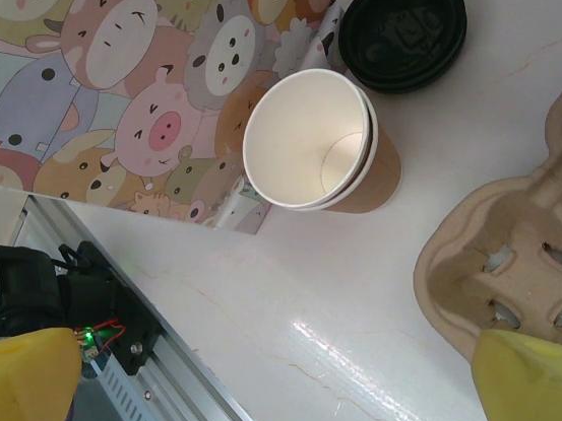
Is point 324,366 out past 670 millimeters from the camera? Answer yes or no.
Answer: no
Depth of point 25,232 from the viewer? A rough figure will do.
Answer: about 662 millimeters
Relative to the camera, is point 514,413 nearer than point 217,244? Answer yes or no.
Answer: yes
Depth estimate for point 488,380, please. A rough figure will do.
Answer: about 90 millimeters
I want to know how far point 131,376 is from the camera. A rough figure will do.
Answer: about 448 millimeters
